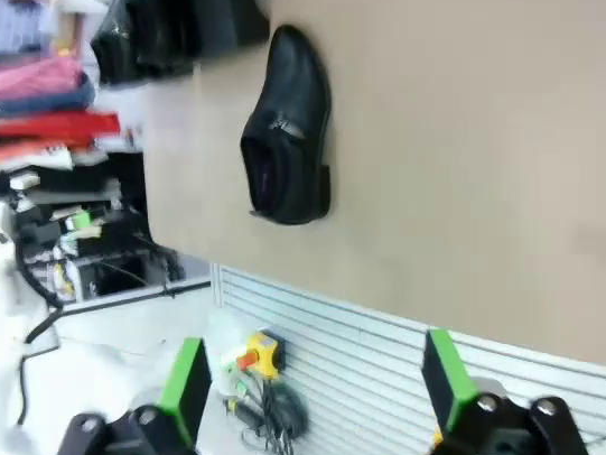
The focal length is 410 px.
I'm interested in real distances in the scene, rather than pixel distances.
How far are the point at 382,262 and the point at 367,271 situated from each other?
0.091 feet

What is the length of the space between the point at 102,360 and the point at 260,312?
1.288 ft

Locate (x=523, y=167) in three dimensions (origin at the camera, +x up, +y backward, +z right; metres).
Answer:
(0.057, -0.344, 0.210)

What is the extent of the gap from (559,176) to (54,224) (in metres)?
0.741

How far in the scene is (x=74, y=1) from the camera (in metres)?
2.993

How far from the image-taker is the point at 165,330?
1.118 meters

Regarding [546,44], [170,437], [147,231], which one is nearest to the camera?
[170,437]

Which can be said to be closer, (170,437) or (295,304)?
(170,437)

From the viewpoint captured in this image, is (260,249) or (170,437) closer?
(170,437)

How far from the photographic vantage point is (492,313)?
0.386 m

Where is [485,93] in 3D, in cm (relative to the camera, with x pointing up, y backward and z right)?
(13.3, -36.1, 18.1)

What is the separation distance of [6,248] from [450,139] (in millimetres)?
743

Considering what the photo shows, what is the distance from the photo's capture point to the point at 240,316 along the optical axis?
1009 millimetres

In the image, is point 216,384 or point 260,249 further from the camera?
point 216,384

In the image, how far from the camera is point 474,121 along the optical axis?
14.79 inches

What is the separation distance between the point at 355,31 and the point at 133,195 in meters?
1.855

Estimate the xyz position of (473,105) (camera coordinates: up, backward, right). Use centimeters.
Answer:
(12.3, -37.2, 17.1)

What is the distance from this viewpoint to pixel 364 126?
478mm

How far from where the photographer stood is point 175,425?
98 mm

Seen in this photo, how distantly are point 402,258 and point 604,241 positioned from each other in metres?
0.231

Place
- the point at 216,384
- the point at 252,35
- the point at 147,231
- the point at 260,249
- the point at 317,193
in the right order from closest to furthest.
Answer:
the point at 317,193, the point at 252,35, the point at 260,249, the point at 216,384, the point at 147,231

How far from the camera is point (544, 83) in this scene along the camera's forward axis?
31.4 centimetres

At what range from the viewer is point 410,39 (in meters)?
0.412
